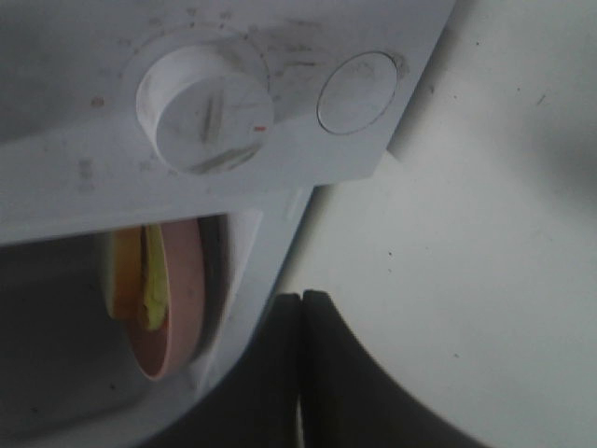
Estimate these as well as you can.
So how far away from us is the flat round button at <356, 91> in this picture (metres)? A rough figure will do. approximately 0.18m
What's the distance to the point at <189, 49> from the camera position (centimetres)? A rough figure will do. approximately 13cm
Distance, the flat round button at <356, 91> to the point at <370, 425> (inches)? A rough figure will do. approximately 5in
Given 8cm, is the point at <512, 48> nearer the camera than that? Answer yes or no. no
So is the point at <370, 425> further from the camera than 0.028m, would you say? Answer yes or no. yes
